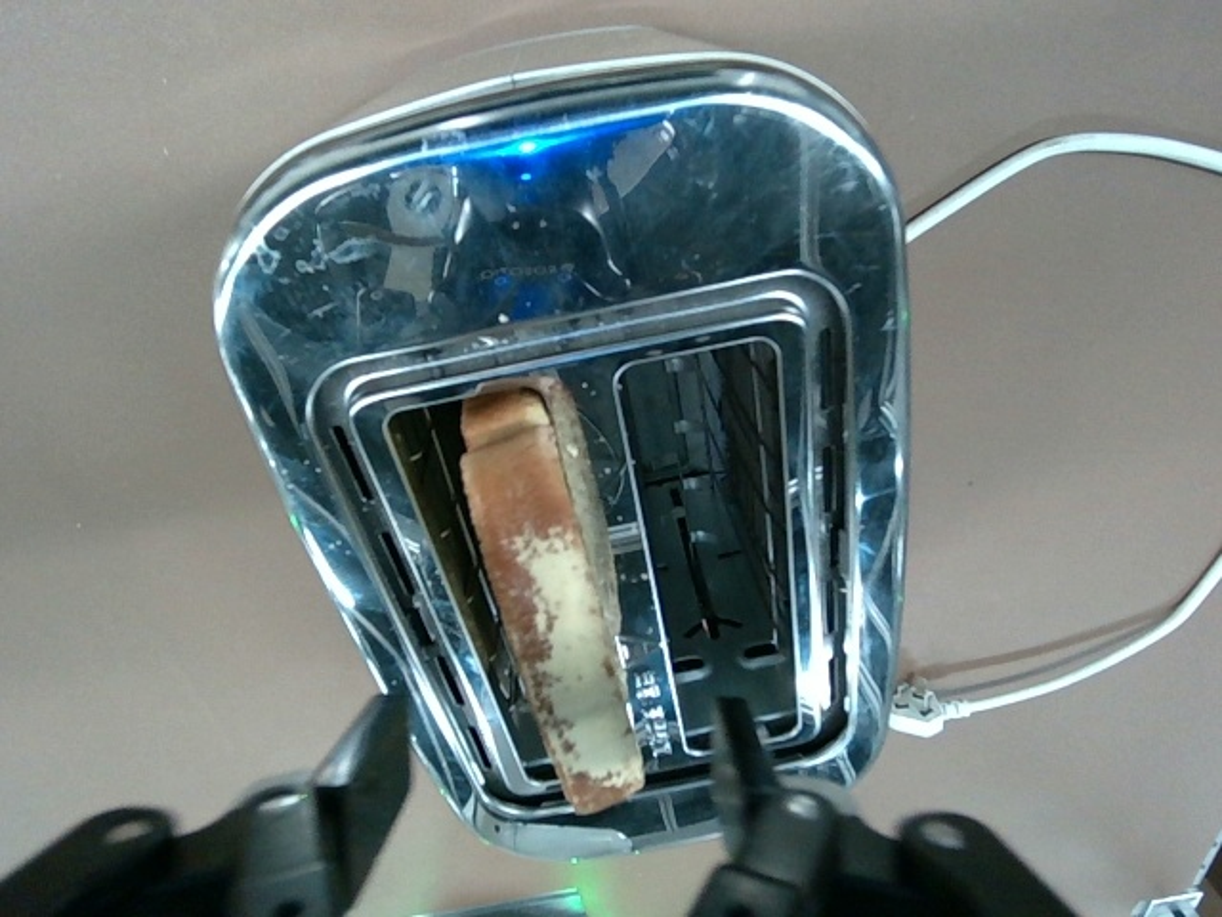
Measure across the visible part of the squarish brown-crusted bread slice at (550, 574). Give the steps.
True size ≈ 10.1 cm
Edges: (503, 383), (608, 804)
Size in pixels = √((608 − 503)² + (804 − 383)²) = 434 px
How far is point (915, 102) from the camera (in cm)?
30.3
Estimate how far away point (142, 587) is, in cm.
39.9
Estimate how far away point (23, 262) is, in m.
0.305
